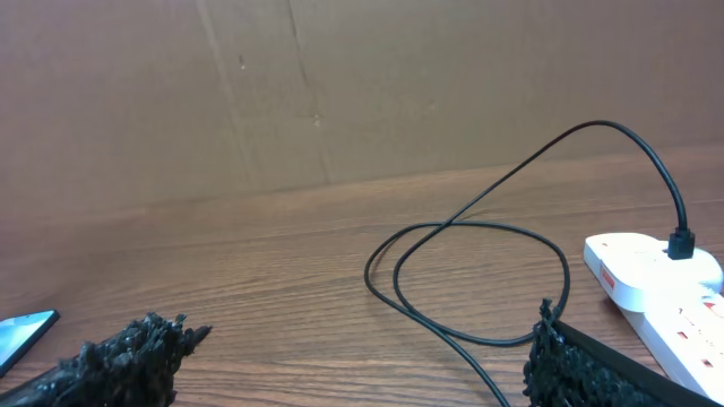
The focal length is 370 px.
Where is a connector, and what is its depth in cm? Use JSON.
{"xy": [682, 239], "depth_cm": 26.0}
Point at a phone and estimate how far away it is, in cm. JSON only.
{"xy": [24, 328], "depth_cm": 42.7}
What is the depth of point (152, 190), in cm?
72.4
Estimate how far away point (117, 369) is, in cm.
7.0
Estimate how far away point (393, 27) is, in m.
0.54
